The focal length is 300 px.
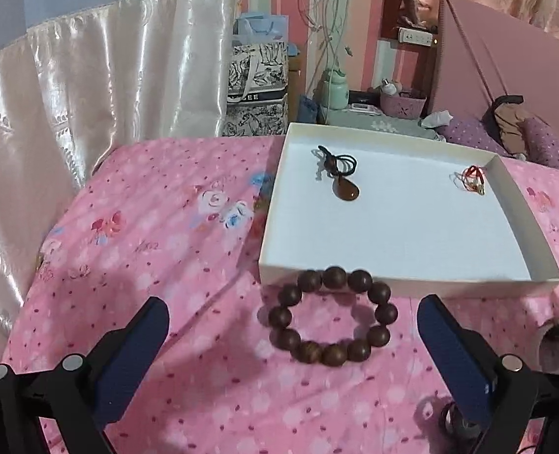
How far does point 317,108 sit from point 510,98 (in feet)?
2.95

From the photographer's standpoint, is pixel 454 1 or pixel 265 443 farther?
pixel 454 1

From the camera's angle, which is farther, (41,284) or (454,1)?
(454,1)

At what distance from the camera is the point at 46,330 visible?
219mm

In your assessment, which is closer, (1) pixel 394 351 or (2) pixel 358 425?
(2) pixel 358 425

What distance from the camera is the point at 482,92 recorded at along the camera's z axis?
99.9 centimetres

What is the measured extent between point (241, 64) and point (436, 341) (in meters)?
0.85

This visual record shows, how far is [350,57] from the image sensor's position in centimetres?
109.7

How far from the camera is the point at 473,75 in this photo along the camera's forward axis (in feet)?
3.15

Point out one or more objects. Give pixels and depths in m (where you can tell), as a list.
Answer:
- satin curtain [21, 123]
- brown wooden bead bracelet [331, 317]
- red string charm [472, 177]
- white shallow box [410, 283]: 0.243 m
- black cord [330, 165]

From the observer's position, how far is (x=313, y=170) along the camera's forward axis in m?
0.39

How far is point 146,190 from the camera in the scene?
35.2cm

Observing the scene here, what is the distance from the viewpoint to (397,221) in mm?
329

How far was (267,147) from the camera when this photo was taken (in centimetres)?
41.6

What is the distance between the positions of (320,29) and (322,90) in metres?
0.26

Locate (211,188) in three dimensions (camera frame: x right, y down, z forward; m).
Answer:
(-0.081, -0.046, 0.353)

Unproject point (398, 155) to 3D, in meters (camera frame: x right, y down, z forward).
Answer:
(0.174, -0.104, 0.412)

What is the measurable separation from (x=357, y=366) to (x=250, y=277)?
0.402ft
